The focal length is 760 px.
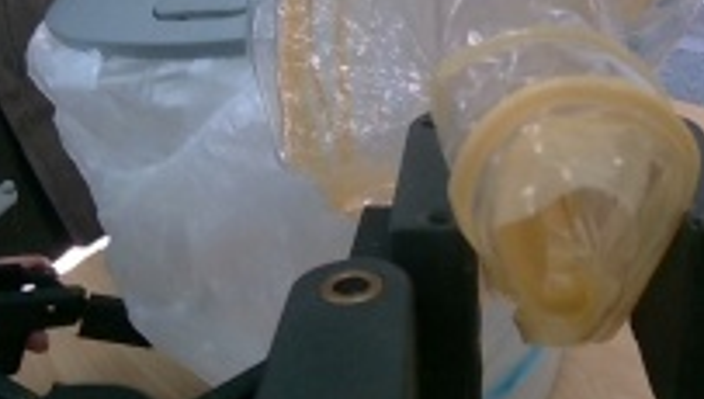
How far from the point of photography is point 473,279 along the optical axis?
0.079m

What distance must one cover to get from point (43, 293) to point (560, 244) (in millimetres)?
388

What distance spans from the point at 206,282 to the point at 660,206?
207 mm

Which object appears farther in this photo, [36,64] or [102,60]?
[36,64]

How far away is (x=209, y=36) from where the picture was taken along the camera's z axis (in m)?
0.232

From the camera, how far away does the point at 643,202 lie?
0.240 ft

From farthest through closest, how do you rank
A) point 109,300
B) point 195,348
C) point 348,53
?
1. point 109,300
2. point 195,348
3. point 348,53

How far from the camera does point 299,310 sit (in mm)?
71

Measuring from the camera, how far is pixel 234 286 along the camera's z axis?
0.856 ft

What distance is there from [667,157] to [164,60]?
7.66 inches

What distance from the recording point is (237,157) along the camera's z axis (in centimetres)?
22.5

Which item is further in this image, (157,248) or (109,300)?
(109,300)

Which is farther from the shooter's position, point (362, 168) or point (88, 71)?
point (88, 71)

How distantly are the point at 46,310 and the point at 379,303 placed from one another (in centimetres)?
38.0

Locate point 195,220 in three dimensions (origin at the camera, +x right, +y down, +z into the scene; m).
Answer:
(-0.047, 0.006, 0.248)

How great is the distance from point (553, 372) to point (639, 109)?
0.339m

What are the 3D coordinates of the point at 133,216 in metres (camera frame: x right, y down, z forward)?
(-0.069, 0.005, 0.263)

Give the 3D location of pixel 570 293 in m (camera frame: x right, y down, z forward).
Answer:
(0.022, 0.010, 0.076)

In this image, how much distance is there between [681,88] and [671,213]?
1829mm

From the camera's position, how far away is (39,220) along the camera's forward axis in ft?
4.451

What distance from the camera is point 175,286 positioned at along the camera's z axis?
0.274 meters

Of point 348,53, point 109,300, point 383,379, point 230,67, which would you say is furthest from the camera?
point 109,300

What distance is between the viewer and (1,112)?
125.2cm
